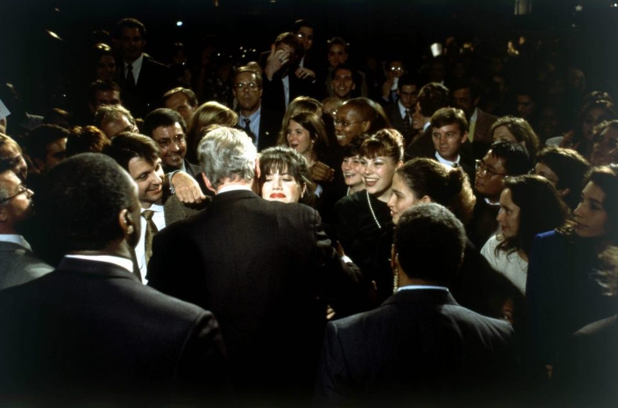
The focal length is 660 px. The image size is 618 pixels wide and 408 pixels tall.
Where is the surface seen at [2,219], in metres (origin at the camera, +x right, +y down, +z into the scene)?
(-1.16, 0.06, 2.51)

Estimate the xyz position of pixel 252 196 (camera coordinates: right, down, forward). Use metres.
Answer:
(-0.22, -0.03, 2.56)

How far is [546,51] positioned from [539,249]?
5499 millimetres

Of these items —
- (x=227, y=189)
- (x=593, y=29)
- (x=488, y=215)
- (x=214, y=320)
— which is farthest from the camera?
(x=593, y=29)

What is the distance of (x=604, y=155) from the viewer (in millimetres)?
4703

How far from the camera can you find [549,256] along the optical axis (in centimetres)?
315

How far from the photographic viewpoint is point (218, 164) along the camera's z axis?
2578 millimetres

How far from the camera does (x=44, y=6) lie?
21.0ft

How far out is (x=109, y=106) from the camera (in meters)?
4.54

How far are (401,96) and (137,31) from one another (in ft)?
8.69

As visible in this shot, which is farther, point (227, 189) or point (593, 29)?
point (593, 29)

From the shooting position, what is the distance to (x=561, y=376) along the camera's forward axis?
9.22 feet

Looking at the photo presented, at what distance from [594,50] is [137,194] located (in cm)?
773

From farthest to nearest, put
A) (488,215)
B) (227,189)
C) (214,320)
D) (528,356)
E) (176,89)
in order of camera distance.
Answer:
(176,89), (488,215), (528,356), (227,189), (214,320)

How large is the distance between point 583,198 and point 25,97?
4987 mm

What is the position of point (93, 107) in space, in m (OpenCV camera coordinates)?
(-1.82, -0.81, 5.57)

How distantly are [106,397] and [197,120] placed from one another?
10.3 ft

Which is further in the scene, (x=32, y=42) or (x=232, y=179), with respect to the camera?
(x=32, y=42)

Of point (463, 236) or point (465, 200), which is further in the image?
point (465, 200)

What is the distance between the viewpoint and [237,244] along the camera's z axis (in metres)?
2.47

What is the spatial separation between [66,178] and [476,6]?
8.65 m

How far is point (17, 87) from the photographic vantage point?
6.04m

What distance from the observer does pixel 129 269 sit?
1719 mm
